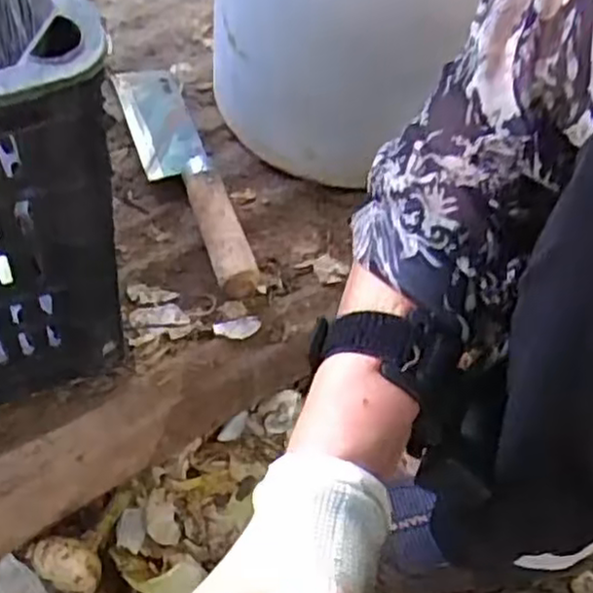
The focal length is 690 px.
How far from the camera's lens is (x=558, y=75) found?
300mm

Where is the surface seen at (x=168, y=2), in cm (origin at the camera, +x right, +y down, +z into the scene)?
(-13.1, -26.8, 73.7)

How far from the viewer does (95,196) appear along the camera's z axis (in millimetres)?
332

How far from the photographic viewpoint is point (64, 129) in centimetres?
29.1

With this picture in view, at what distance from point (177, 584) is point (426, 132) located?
0.987 ft

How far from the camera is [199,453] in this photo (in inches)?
20.71

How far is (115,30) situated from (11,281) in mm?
411

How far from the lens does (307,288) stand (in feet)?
1.767

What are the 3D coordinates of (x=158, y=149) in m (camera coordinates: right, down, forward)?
(-0.115, -0.111, 0.585)

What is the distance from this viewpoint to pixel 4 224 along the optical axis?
322 millimetres

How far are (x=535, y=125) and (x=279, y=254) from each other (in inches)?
10.81

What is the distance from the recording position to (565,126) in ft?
0.984

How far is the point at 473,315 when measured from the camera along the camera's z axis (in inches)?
12.74

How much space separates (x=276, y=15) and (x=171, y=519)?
34.5 centimetres

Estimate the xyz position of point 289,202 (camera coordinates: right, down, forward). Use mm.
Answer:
(-11, -67, 589)

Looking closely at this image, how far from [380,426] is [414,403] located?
0.020 m

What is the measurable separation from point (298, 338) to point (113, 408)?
142mm

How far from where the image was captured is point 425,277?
318 mm
